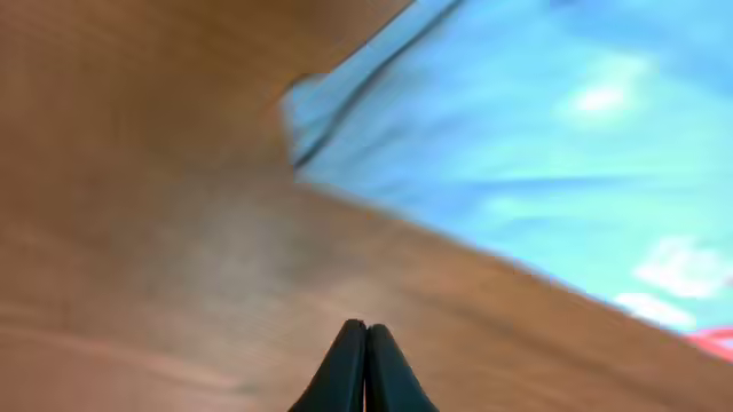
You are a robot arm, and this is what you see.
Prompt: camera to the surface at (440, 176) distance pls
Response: Somewhere near 0.152 m.

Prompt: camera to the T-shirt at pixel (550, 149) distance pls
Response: Somewhere near 0.150 m.

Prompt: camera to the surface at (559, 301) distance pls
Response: Somewhere near 0.180 m.

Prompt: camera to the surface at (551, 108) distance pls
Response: Somewhere near 0.144 m.

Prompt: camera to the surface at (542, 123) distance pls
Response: Somewhere near 0.146 m.

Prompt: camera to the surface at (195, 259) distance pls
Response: Somewhere near 0.163 m.

